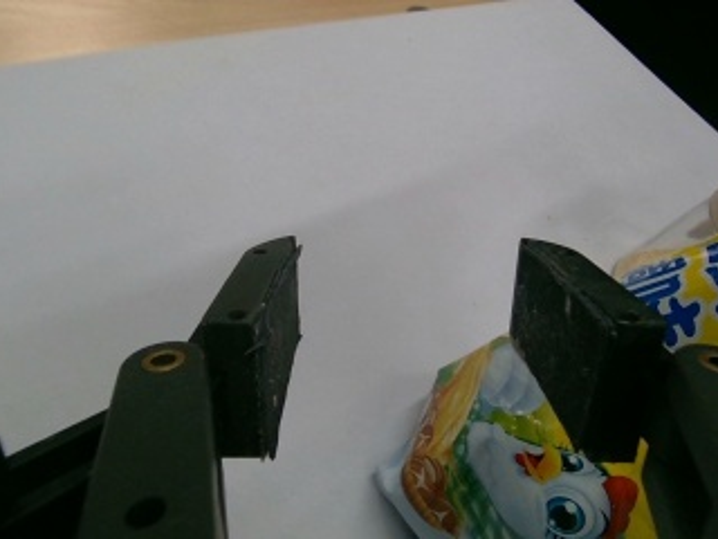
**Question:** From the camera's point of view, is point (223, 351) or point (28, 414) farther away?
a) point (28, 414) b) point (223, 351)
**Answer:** a)

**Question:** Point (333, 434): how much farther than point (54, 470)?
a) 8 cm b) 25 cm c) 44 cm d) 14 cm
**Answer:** d)

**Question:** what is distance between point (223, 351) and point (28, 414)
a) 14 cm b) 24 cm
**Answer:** a)

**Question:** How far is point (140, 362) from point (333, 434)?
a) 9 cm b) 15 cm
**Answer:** b)

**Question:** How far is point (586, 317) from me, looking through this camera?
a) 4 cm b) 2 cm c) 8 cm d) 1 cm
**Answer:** c)

